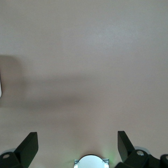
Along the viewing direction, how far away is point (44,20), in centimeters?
Its depth is about 58.1 centimeters.

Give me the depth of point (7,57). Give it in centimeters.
62.5 centimeters, roughly.

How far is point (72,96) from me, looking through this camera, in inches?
It's 25.7 inches away.

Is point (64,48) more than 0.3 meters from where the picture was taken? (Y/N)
Y

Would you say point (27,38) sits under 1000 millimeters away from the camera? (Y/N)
Y

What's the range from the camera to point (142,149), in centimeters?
Estimated at 69.8 centimeters.

